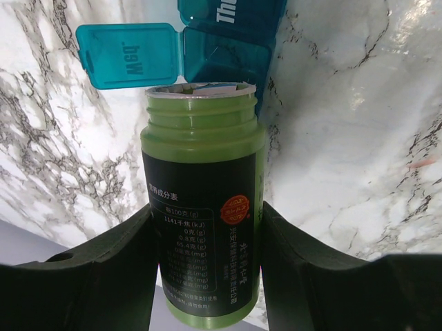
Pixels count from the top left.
<question>What's the range from the camera to the long teal-blue plastic pill organizer near (228, 51)?
[1] 7.0 centimetres
[2] 11.1 centimetres
[3] 17.8 centimetres</question>
<answer>2</answer>
<question>Please compute the straight-line distance between the black label near (200, 234) and the long teal-blue plastic pill organizer near (228, 51).
[1] 5.0 centimetres
[2] 7.5 centimetres</question>
<answer>2</answer>
<question>What is the depth value of point (98, 150)?
[1] 23.9 centimetres
[2] 10.9 centimetres</question>
<answer>1</answer>
<question>Along the camera's depth axis, how much farther is point (24, 221) than the black label near (200, 234)?
[1] 21.1 centimetres
[2] 6.0 centimetres
[3] 39.4 centimetres
[4] 11.3 centimetres</question>
<answer>3</answer>
<question>Tell me the distance from the viewpoint to point (218, 188).
[1] 16.8 centimetres
[2] 5.4 centimetres
[3] 9.6 centimetres
[4] 3.1 centimetres</question>
<answer>3</answer>
<question>Give me the depth of point (417, 36).
[1] 10.4 centimetres
[2] 16.6 centimetres</question>
<answer>1</answer>
<question>What distance separates point (418, 28) from the camera?
[1] 10.3 centimetres
[2] 5.3 centimetres
[3] 38.9 centimetres
[4] 20.0 centimetres</question>
<answer>1</answer>
